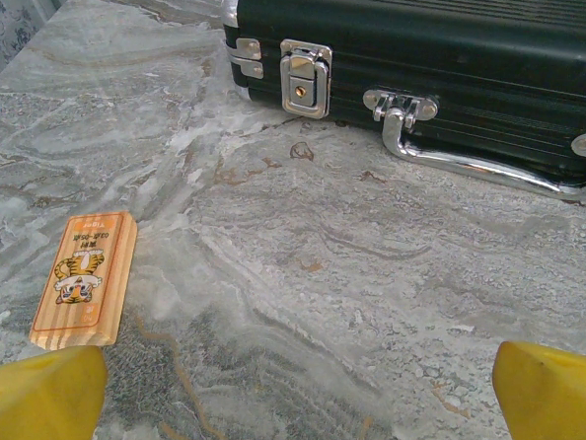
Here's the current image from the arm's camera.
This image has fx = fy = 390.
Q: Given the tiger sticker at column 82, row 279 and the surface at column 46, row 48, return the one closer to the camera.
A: The tiger sticker at column 82, row 279.
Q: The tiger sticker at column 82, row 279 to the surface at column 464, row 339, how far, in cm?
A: 15.8 centimetres.
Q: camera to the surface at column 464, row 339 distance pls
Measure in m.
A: 0.151 metres.
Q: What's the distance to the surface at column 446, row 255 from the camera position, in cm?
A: 17.5 centimetres.
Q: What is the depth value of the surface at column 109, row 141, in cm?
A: 23.5 centimetres.
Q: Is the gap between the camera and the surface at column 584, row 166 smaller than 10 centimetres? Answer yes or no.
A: No.
